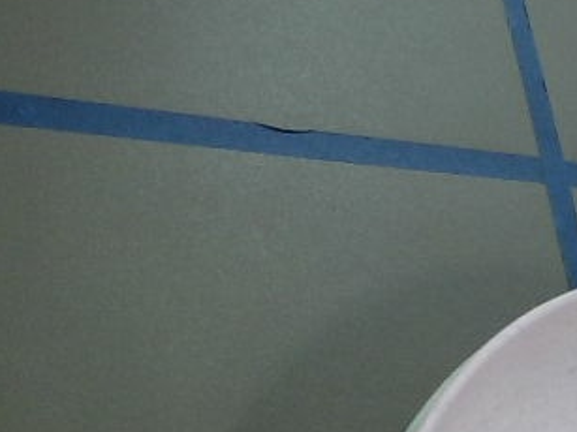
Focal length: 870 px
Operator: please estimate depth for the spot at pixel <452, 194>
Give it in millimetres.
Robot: Approximately 278 mm.
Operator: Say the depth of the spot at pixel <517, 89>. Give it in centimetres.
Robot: Approximately 30.9 cm.
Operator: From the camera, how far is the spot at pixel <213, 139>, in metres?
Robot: Approximately 0.257 m.
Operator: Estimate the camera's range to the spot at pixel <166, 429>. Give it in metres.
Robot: Approximately 0.215 m.
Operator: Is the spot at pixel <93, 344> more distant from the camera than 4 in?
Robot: Yes.
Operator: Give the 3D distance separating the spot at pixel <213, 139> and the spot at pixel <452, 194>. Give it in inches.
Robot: Approximately 3.1 in.
